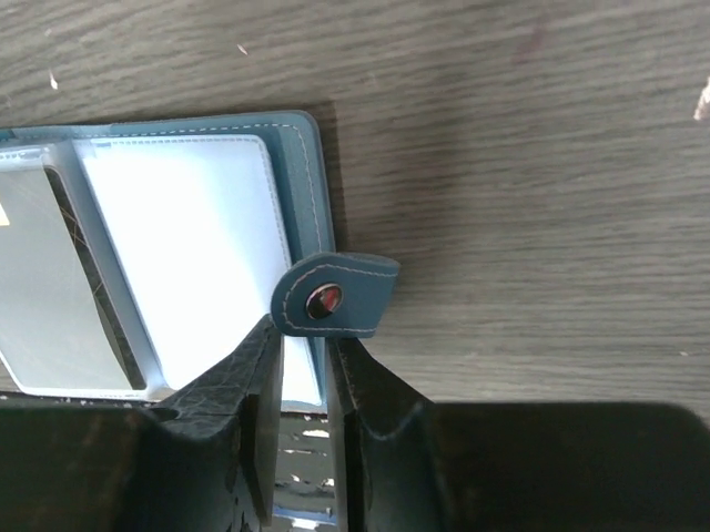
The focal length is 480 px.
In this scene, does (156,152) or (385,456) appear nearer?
(385,456)

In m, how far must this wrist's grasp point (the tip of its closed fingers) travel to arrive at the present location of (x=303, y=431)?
0.057

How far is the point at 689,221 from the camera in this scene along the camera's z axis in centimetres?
11.3

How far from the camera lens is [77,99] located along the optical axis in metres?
0.130

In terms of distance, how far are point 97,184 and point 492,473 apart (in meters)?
0.132

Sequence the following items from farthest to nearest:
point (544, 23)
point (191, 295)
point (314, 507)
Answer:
point (314, 507)
point (191, 295)
point (544, 23)

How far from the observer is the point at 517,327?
13.8cm

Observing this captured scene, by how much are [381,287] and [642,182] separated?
6.3 cm

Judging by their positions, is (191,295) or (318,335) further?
(191,295)

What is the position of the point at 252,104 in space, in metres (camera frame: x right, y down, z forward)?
(-0.026, -0.041, 0.120)

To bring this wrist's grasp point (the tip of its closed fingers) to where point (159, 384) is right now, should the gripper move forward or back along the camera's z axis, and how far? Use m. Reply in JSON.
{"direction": "forward", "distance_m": 0.021}

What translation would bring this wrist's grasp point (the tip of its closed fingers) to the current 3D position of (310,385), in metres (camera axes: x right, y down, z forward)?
(0.001, 0.020, 0.010)

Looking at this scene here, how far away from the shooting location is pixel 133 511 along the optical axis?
0.034m

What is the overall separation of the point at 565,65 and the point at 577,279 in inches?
2.06

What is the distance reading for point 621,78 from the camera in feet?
0.332

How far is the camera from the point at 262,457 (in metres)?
0.088

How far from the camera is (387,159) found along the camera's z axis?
12.0 cm

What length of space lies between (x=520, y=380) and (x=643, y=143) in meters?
0.073

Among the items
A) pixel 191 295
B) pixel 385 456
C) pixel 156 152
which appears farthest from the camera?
pixel 191 295

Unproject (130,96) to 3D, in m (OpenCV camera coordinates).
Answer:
(-0.061, -0.046, 0.126)

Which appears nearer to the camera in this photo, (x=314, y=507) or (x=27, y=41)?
(x=27, y=41)

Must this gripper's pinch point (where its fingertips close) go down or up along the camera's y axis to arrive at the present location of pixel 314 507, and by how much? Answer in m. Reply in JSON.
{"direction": "down", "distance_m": 0.085}

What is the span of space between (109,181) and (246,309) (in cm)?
5.4

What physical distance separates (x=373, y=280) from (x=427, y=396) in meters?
0.057

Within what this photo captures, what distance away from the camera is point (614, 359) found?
136mm

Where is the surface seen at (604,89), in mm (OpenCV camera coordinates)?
(51, -36, 103)

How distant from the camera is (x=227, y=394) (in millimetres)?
84
